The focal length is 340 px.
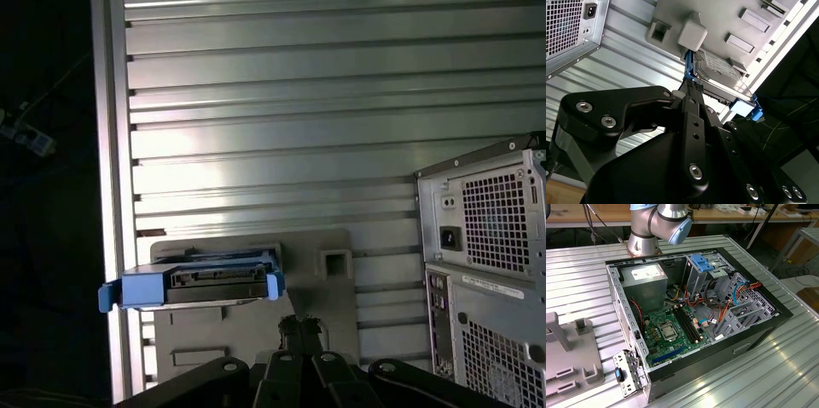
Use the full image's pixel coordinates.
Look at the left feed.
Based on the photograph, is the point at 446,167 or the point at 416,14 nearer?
the point at 446,167

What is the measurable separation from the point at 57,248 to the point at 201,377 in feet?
4.30

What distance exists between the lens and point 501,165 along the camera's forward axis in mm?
256

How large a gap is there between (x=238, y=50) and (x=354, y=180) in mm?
200

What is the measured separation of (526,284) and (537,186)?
70mm

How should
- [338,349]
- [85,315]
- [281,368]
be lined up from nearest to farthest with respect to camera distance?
[281,368] < [338,349] < [85,315]

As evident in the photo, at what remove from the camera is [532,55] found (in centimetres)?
38.9

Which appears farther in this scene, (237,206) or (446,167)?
(237,206)

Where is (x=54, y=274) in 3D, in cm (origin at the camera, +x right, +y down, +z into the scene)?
(-76.7, 23.6, 117.6)

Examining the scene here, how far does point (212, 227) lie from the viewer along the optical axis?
1.229ft

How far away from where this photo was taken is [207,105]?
38.0 centimetres

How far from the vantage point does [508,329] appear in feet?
0.80

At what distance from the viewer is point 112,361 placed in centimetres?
36.6

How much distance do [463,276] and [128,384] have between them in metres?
0.36

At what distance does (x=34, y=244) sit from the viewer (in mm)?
1175

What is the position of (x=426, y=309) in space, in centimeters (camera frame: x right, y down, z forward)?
(17.1, 11.4, 37.5)

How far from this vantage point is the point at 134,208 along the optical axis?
376 mm
